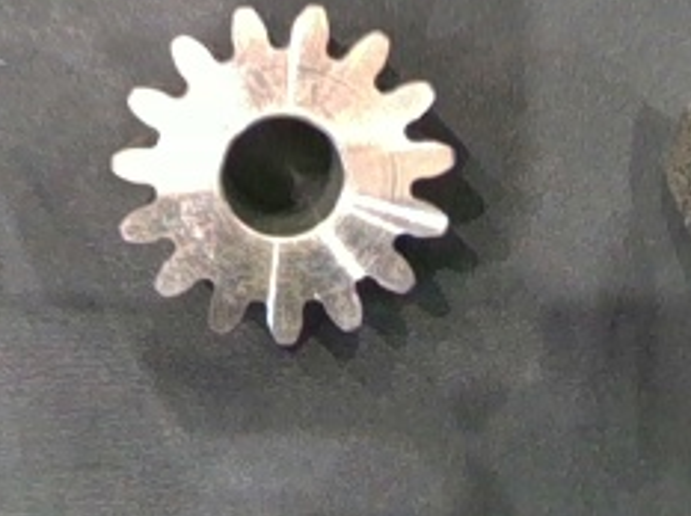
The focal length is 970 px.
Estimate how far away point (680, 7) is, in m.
0.14
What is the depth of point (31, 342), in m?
0.15
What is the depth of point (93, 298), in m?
0.15
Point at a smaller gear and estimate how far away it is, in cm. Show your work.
Pixel: (312, 126)
Opposite edges: (132, 183), (449, 170)
Apparent span = √((449 - 132)² + (183 - 170)²) = 317 px
True span ≈ 3.8 cm
Distance = focal length × true span / apparent span = 970 × 3.8 / 317 = 11.6 cm
